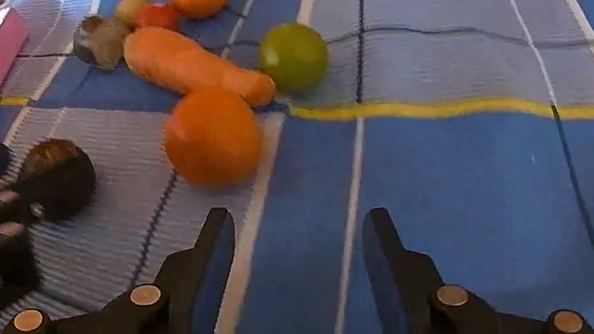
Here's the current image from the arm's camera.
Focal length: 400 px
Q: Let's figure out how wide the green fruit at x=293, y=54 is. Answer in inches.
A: approx. 1.2 inches
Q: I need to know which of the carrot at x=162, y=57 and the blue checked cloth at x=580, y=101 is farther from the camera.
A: the carrot
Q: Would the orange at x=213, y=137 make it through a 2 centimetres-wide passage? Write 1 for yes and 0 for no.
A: 0
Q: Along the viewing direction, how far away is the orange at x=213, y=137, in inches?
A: approx. 5.8 inches
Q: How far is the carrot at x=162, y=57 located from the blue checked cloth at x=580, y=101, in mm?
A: approx. 209 millimetres
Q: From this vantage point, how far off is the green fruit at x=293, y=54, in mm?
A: approx. 178 millimetres
